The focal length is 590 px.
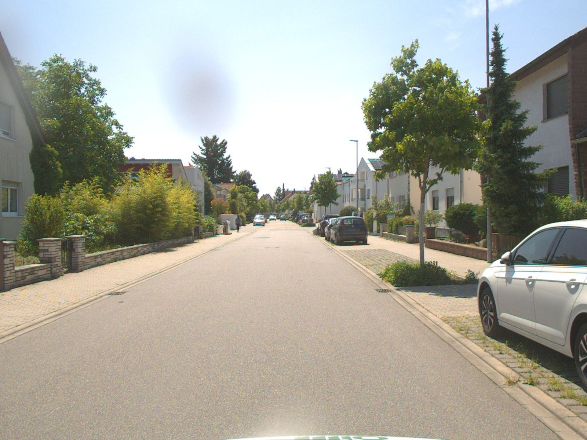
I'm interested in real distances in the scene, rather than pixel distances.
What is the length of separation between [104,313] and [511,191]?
12025 millimetres

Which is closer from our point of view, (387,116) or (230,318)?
(230,318)

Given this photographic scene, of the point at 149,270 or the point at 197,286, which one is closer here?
the point at 197,286

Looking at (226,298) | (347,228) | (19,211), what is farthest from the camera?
(347,228)

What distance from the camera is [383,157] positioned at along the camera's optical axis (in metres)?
14.8

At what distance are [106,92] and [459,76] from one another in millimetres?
26335

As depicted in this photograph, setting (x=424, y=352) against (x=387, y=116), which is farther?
(x=387, y=116)

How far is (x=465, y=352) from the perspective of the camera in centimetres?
665

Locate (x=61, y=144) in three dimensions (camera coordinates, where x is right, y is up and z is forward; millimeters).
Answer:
(-12479, 3879, 32269)

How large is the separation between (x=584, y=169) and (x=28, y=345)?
16324 millimetres

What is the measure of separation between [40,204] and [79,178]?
1152 cm

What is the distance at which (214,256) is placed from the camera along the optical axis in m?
23.6

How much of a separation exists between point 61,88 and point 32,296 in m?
24.0

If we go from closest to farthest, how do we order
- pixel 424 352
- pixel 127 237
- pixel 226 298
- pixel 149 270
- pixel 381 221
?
1. pixel 424 352
2. pixel 226 298
3. pixel 149 270
4. pixel 127 237
5. pixel 381 221

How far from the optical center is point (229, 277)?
1488 centimetres

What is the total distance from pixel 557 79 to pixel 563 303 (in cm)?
1725

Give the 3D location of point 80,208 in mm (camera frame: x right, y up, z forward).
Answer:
(-9358, 474, 26299)

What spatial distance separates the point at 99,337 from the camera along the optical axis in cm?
779

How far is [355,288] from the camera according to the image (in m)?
12.3

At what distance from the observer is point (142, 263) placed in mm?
20046

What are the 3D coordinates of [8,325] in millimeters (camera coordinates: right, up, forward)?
(-4227, -1485, 8922)

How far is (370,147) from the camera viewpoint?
14.1 m

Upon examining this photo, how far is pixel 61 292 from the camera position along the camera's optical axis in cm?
1249
